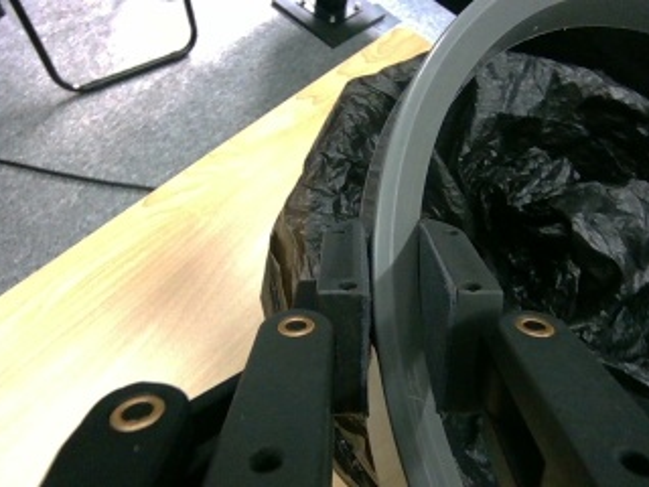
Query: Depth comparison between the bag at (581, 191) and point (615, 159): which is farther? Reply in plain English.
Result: I'd go with point (615, 159).
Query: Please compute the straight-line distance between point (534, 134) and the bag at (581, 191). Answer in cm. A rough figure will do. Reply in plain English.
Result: Somewhere around 7 centimetres.
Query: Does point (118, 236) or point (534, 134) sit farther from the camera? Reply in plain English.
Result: Point (118, 236), by depth.
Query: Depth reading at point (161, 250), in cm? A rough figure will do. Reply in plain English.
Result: Close to 45 centimetres.
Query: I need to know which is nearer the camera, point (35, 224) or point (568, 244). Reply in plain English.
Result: Point (568, 244), it seems.
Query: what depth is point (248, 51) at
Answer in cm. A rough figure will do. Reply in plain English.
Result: Estimated at 144 centimetres.
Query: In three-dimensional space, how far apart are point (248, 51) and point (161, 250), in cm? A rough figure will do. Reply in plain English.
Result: About 117 centimetres apart.
